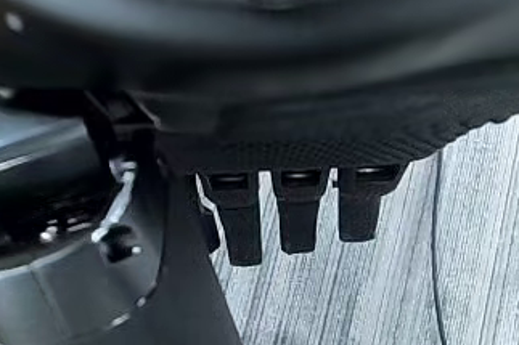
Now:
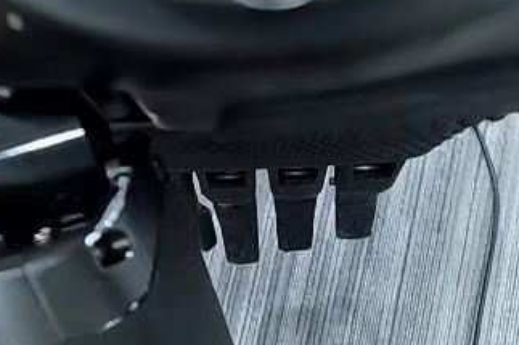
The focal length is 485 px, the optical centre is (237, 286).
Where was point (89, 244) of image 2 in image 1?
moved
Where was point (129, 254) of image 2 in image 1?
moved
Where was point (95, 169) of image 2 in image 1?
on the gripper
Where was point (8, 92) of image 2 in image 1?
on the gripper
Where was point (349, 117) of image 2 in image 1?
on the gripper
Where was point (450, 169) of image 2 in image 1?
hidden
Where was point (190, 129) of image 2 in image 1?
on the gripper
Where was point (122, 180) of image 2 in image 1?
on the gripper
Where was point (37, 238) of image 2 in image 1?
on the gripper
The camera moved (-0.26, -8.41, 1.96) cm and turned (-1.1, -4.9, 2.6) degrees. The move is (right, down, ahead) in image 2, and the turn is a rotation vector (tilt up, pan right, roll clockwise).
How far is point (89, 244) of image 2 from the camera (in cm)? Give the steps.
In image 1: it moved, so can't triangulate
Depth: about 5.9 cm
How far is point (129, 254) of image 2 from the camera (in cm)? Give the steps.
In image 1: it moved, so can't triangulate
Depth: about 6.1 cm
